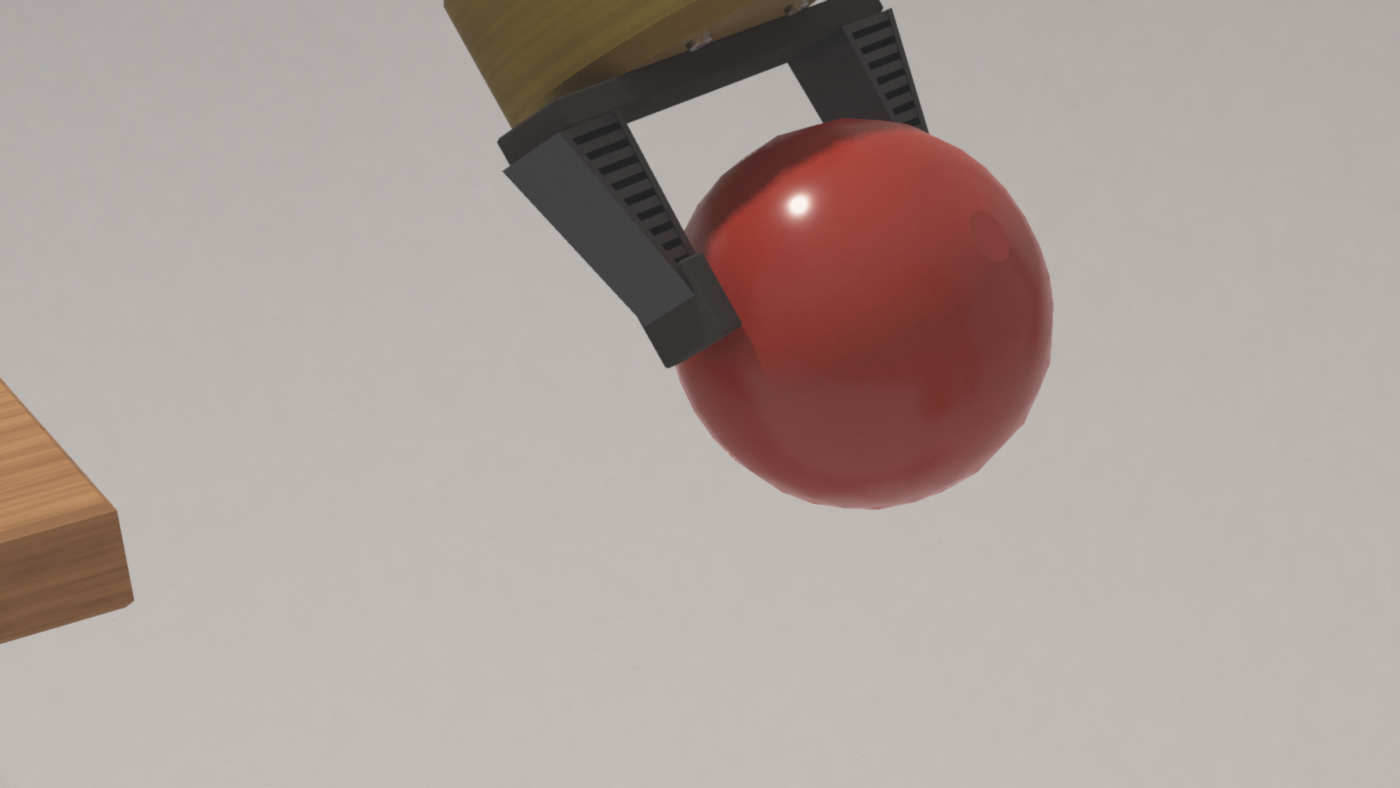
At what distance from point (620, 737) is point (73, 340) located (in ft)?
2.597

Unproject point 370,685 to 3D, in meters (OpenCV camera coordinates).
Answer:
(-0.183, 0.162, 2.214)

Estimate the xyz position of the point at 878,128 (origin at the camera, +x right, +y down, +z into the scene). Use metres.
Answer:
(0.034, -0.050, 0.751)

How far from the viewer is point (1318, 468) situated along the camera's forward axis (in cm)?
233.0

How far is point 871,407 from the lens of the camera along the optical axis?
730 mm

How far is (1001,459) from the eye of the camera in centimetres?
239.6

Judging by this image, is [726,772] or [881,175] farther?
[726,772]

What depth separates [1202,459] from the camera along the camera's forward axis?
2362mm

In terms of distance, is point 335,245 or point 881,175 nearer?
point 881,175

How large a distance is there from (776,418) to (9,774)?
4.908 ft

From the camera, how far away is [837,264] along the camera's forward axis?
2.385ft

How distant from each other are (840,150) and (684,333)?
46mm

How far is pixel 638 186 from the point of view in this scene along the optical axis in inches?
28.68

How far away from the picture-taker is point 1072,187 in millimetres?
2816

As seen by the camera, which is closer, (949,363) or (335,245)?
(949,363)

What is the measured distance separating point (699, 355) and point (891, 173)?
49 mm

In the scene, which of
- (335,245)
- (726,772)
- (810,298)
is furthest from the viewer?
(335,245)

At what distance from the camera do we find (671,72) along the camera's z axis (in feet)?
2.453

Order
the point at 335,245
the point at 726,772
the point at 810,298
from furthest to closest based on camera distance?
the point at 335,245
the point at 726,772
the point at 810,298

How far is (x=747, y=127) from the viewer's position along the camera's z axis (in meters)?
3.021

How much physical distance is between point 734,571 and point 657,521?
9.3cm

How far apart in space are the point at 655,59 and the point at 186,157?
240.8 cm

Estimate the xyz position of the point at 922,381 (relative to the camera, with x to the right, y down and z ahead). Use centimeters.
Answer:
(4.1, -0.2, 72.9)
